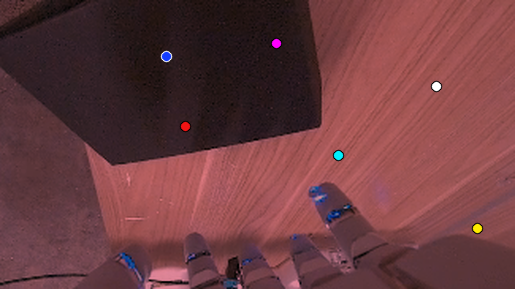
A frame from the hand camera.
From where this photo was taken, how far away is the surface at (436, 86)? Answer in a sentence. I'd say 11.6 inches.
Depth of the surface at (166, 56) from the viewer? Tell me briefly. Close to 7.7 inches.
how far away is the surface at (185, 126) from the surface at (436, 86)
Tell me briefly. Looks like 7.3 inches.
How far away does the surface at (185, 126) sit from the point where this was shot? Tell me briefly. 9.5 inches, roughly.
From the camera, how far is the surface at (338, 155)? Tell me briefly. 13.8 inches from the camera.
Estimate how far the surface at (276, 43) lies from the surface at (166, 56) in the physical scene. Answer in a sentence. I get 2.3 inches.
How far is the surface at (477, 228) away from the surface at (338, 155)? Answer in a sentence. It's about 12.5 inches.
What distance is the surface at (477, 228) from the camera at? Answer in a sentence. I'd say 21.5 inches.
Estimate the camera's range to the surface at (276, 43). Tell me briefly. Approximately 7.8 inches.
